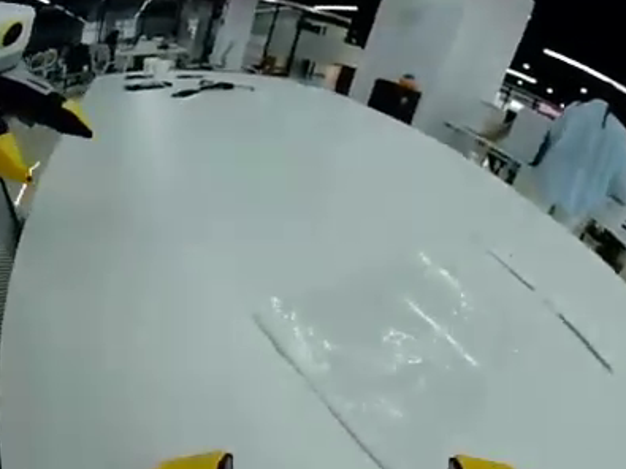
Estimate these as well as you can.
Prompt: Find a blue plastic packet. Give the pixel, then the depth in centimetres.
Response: No blue plastic packet in view.

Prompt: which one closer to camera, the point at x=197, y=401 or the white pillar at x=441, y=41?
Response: point at x=197, y=401

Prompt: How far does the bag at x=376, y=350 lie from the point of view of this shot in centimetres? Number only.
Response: 23.3

